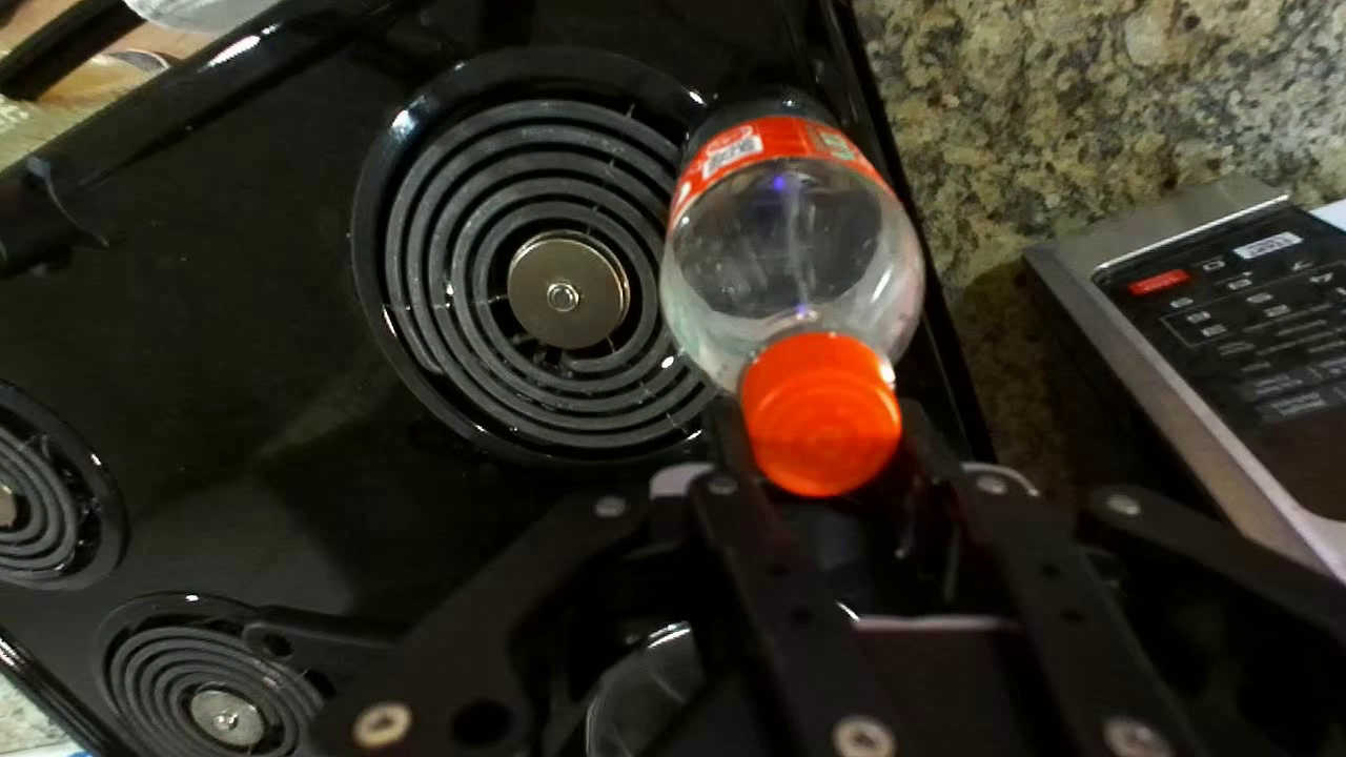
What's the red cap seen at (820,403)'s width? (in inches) 1.2
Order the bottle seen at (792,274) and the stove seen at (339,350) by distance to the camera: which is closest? bottle
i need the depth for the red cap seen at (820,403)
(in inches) 6.0
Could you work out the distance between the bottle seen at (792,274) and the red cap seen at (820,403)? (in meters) 0.040
